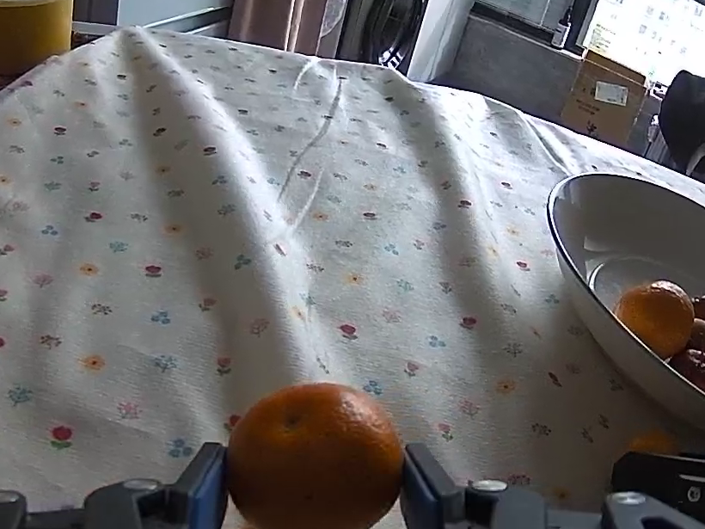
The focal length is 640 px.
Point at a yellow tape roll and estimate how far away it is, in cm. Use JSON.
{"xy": [16, 20], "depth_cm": 35.9}
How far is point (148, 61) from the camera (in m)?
0.40
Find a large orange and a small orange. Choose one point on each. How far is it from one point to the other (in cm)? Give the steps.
Large orange: at (313, 451), depth ≈ 12.4 cm
Small orange: at (657, 310), depth ≈ 24.9 cm
Offset in the image plane ≈ 15.0 cm
Depth offset = 24.9 - 12.4 = 12.5 cm
Distance = √(offset in the image plane² + depth offset²) = √(15.0² + 12.5²) = 19.5 cm
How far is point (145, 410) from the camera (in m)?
0.20
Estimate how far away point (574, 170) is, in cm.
44.0
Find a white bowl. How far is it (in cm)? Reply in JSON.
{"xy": [623, 233], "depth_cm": 33.6}
